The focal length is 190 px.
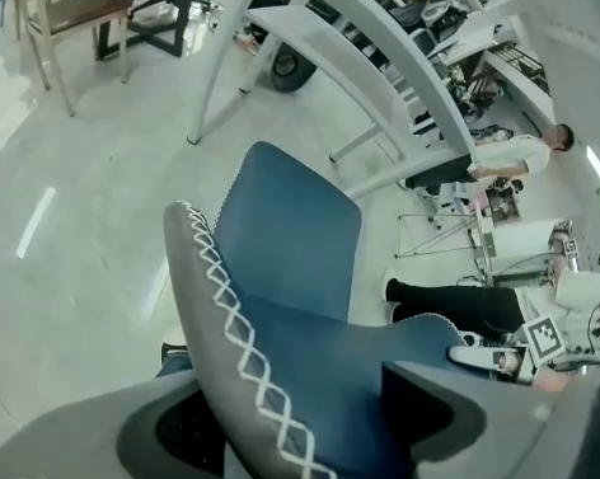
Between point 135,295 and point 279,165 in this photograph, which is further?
point 135,295

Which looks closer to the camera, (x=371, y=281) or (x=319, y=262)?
(x=319, y=262)

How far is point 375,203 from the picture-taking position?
1.450 meters

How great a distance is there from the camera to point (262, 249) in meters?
0.382

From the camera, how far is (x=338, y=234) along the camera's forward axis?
20.11 inches

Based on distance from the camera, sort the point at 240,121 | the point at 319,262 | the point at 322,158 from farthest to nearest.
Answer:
1. the point at 322,158
2. the point at 240,121
3. the point at 319,262

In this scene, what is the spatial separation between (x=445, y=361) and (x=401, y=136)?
2.219 ft

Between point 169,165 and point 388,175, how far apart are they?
33.50 inches

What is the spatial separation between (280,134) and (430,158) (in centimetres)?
82.5

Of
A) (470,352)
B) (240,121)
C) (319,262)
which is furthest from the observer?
(240,121)

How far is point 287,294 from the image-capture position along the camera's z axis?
15.50 inches

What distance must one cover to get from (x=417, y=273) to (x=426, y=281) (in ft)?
0.757

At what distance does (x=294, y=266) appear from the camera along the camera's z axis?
41.5 centimetres

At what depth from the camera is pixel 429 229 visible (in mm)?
2017

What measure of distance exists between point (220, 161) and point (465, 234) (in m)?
4.733

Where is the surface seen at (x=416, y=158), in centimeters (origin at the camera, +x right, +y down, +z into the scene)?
(38.0, -28.3, 57.2)

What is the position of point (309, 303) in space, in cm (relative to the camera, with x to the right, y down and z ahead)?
(2.1, 14.4, 41.7)

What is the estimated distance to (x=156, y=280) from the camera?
58.5cm

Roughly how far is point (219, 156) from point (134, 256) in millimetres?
548

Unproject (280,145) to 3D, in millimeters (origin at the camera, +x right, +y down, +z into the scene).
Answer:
(-110, -529, 1048)

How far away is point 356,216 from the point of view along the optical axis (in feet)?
1.855

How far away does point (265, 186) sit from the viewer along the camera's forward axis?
415 mm

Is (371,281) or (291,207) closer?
(291,207)
